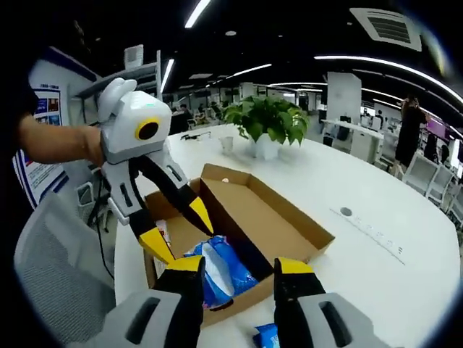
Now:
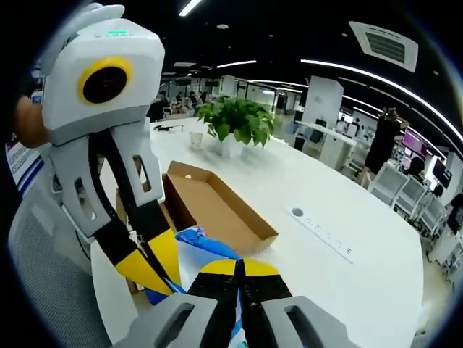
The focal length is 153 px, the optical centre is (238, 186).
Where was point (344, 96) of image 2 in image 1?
[363, 89]
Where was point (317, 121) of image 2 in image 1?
[341, 118]
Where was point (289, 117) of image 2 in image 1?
[313, 117]
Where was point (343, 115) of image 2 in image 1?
[365, 109]
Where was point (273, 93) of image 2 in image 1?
[294, 95]
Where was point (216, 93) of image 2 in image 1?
[238, 101]
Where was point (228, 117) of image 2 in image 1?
[259, 116]
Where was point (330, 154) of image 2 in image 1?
[360, 151]
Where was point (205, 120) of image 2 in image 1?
[235, 123]
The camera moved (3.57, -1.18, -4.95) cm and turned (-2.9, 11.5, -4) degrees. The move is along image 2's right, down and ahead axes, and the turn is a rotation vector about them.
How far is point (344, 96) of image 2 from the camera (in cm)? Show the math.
In image 1: (363, 89)
Lens distortion: too large to triangulate
Estimated depth ≈ 419.3 cm
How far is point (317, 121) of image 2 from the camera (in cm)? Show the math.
In image 1: (341, 118)
Lens distortion: too large to triangulate
Estimated depth ≈ 438.0 cm
